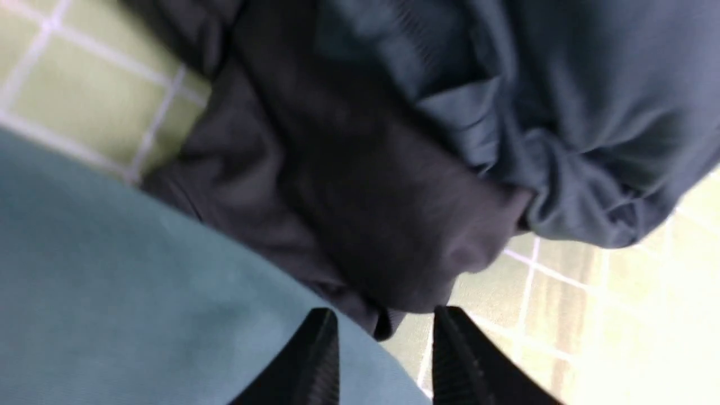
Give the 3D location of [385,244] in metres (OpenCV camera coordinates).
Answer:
(0.005, 0.011, 0.176)

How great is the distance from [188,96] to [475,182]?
0.124 meters

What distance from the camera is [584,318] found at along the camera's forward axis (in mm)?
270

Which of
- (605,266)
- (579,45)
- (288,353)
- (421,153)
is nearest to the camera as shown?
(288,353)

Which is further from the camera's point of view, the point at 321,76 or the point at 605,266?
the point at 605,266

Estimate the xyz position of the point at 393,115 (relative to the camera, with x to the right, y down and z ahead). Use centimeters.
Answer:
(0.7, -3.0, 16.0)

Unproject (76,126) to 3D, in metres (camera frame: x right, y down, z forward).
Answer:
(-0.109, -0.032, 0.191)

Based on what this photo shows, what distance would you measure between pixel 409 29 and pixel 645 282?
23.0cm

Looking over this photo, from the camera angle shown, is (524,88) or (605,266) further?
(605,266)

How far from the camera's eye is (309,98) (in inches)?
6.58

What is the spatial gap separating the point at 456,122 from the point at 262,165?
0.068 m

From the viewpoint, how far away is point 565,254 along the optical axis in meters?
0.275

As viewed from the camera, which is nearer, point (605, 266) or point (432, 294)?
point (432, 294)

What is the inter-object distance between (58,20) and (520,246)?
0.226 metres

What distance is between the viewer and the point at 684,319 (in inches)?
11.86

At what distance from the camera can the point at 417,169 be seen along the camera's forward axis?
16.1 cm

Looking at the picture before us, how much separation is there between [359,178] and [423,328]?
0.093 metres

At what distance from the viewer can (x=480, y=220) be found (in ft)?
0.555

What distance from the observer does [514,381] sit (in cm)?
8.2

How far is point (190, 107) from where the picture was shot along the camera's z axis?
0.685ft

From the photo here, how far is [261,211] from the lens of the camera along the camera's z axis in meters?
0.177

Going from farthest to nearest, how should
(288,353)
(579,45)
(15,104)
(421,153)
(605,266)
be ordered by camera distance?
(605,266), (15,104), (421,153), (579,45), (288,353)

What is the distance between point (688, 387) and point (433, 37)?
0.263 m
